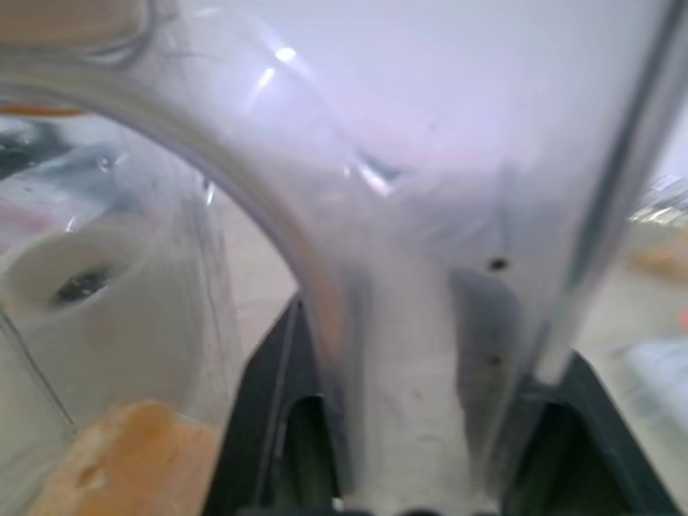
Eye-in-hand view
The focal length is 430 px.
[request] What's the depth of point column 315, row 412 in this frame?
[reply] From where the picture was taken, point column 315, row 412 is about 6 cm away.
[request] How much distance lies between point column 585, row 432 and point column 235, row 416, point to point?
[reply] The 3D distance between point column 585, row 432 and point column 235, row 416 comes to 5 cm.
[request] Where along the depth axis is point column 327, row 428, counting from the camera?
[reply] Looking through the camera, point column 327, row 428 is about 6 cm away.
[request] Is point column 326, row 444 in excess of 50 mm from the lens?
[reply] yep
